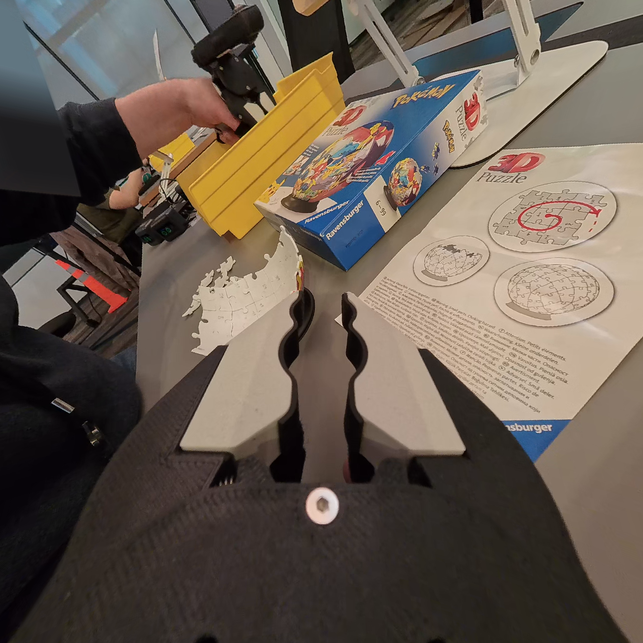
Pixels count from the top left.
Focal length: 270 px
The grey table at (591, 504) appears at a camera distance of 0.101 m.
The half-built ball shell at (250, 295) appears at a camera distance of 0.276 m.
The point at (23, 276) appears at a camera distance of 3.249 m.
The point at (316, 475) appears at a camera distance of 0.161 m.
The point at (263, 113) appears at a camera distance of 0.443 m.
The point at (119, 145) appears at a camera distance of 0.411 m.
